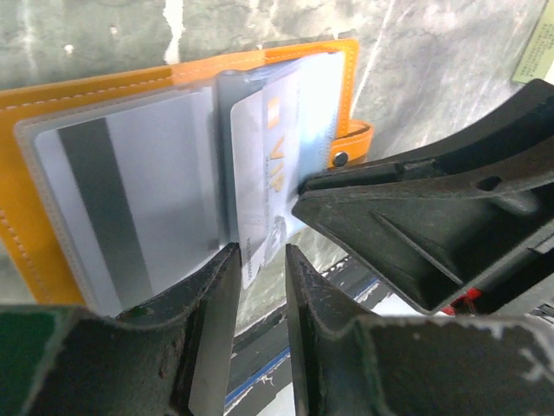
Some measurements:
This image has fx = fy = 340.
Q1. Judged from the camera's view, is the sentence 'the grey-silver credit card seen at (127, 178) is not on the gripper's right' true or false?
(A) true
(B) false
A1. A

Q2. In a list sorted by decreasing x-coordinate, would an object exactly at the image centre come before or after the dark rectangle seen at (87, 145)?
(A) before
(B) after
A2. A

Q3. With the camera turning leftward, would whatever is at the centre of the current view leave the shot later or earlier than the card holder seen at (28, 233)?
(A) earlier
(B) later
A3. A

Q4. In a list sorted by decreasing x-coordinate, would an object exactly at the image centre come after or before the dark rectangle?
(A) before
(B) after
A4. A

